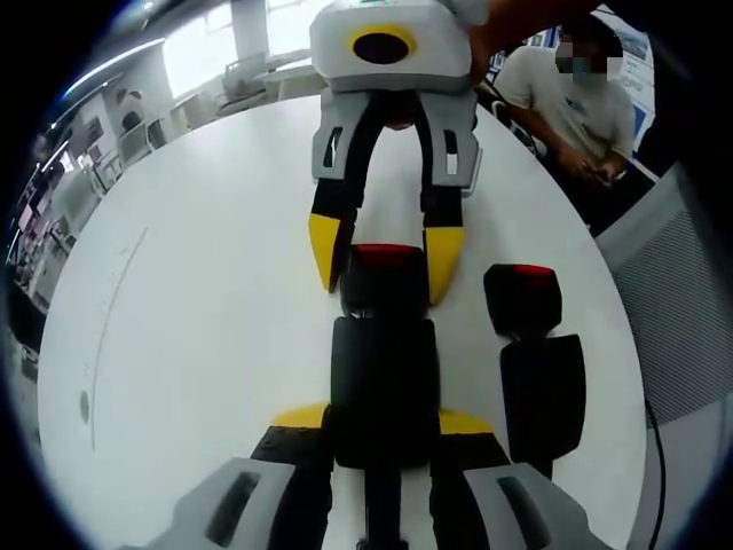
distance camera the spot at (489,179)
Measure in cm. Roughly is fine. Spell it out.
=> twenty-three centimetres
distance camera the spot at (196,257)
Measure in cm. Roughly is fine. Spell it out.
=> seventeen centimetres
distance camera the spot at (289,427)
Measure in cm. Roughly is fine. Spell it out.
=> eight centimetres
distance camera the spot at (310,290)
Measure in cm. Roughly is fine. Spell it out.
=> sixteen centimetres
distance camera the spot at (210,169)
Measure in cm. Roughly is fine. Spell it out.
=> twenty-five centimetres
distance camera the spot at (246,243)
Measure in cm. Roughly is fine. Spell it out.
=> eighteen centimetres
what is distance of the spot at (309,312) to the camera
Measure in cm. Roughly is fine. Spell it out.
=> fifteen centimetres
